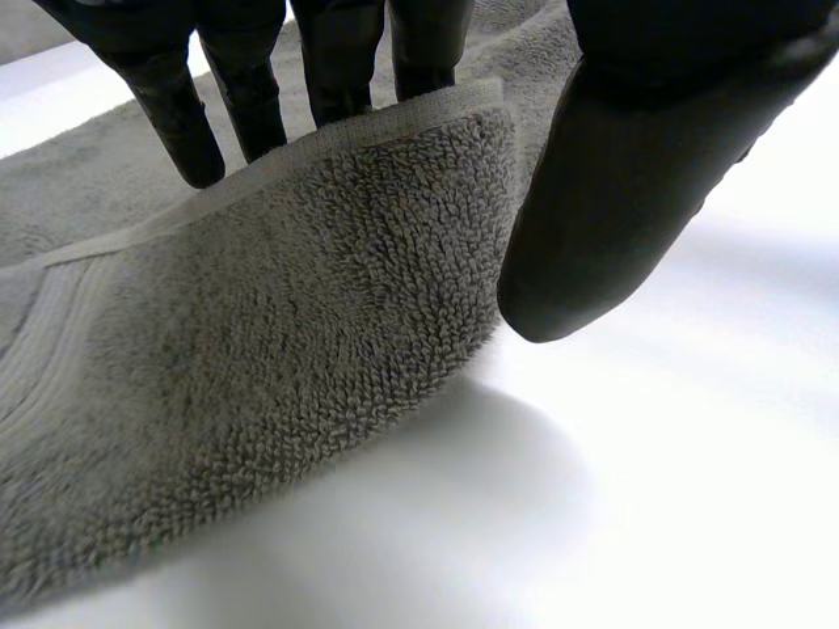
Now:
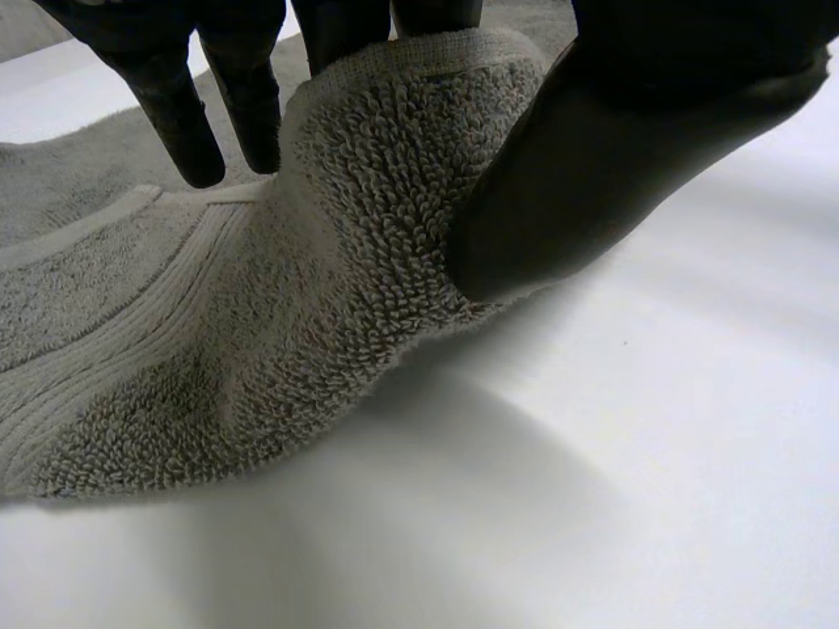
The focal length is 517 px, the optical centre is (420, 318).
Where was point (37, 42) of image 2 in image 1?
out of view
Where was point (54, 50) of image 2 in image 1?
out of view
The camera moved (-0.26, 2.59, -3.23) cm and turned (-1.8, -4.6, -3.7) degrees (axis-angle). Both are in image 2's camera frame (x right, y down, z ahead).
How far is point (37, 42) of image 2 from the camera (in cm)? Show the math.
Same point in image 1: out of view, so can't triangulate
Estimated depth ≈ 57.9 cm
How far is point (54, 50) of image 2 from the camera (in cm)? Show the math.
Same point in image 1: out of view, so can't triangulate
Estimated depth ≈ 57.4 cm
